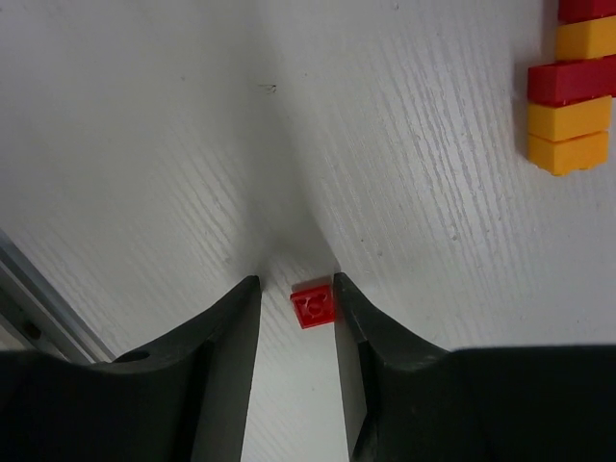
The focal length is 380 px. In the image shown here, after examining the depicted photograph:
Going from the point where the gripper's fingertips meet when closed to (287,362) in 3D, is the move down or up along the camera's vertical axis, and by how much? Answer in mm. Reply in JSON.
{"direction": "down", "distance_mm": 38}

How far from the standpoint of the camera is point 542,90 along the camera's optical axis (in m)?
0.113

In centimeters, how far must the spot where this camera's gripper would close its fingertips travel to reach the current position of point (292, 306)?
1.3

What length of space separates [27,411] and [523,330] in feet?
0.576

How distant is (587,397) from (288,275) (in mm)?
123

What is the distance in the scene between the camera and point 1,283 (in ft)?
0.500

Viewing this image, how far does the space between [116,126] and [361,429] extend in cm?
11.8

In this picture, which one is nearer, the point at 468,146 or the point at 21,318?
the point at 468,146

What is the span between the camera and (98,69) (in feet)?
0.388

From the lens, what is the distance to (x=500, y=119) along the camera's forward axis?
0.125m

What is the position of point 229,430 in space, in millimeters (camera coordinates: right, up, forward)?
(-19, -47, 89)

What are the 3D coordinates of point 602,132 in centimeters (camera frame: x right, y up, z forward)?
(8.7, 3.0, 11.2)

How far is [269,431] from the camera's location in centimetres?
18.9

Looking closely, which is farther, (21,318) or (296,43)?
(21,318)

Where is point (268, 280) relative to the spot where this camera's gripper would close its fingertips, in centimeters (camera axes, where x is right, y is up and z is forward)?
(-1.1, 0.1, 0.2)

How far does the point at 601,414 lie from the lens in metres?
0.031

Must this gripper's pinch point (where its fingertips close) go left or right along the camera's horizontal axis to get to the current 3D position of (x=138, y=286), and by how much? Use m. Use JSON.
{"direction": "left", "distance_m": 0.064}

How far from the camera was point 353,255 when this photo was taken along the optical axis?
146 mm

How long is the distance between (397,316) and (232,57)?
11.5 centimetres

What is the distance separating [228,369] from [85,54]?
0.105m

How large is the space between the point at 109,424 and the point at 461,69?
0.415 feet

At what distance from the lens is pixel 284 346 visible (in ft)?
0.543

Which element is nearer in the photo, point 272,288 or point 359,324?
point 359,324

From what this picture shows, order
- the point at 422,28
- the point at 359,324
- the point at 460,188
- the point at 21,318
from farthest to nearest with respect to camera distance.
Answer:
the point at 21,318, the point at 460,188, the point at 422,28, the point at 359,324

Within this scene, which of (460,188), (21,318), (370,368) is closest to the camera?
(370,368)

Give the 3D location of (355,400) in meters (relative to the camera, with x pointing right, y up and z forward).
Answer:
(0.009, -0.033, 0.075)

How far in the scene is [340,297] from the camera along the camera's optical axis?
117 mm
